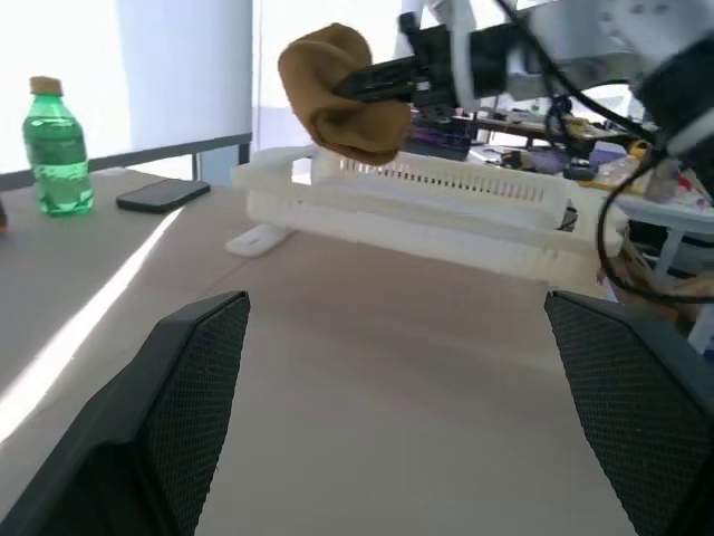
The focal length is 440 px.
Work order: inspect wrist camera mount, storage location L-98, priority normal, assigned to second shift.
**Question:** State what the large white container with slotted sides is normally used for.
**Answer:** holding or carrying things

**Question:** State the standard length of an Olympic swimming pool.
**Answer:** 50 metres

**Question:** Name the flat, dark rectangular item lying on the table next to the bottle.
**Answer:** a dark phone-like object

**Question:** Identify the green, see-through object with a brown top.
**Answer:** It is a plastic bottle with a cap.

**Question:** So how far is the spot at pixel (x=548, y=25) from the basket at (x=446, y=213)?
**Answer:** Approximately 143 millimeters.

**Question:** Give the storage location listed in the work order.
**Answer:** L-98

